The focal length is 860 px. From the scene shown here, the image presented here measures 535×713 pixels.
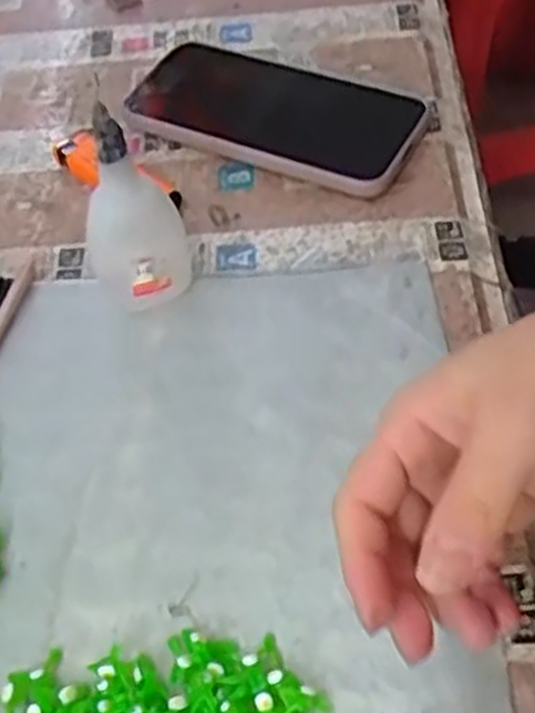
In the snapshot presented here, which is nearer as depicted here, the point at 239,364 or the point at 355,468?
the point at 355,468

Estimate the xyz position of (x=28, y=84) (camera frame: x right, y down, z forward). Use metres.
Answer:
(-0.151, -0.171, 0.558)

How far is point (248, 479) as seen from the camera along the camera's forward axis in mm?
357

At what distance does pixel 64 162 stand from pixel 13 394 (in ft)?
0.53

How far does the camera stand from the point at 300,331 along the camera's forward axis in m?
0.41

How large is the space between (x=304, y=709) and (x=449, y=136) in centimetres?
33.3

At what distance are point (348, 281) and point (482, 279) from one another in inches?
2.55

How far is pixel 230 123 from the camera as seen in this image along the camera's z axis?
0.49 meters

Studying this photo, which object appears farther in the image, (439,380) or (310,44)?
(310,44)

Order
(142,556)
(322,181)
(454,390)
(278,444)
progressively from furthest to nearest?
1. (322,181)
2. (278,444)
3. (142,556)
4. (454,390)

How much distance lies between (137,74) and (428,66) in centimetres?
17.7

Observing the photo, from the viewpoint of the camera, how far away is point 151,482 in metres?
0.36

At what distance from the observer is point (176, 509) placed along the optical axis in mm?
348

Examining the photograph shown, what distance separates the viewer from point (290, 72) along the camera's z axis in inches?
20.33

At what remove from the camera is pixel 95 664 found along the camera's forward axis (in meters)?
0.30

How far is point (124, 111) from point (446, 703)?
0.36 m

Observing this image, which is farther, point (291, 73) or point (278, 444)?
point (291, 73)

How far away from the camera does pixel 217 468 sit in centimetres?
36.3

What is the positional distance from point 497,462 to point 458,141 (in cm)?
30.1

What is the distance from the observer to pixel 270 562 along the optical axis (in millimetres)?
329

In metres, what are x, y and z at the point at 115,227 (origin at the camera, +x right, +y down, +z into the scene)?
(-0.067, -0.056, 0.385)

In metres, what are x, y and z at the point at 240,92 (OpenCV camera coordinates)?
(-0.015, -0.149, 0.505)

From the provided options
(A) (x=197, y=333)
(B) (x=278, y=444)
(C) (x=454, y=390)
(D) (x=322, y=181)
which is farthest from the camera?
(D) (x=322, y=181)
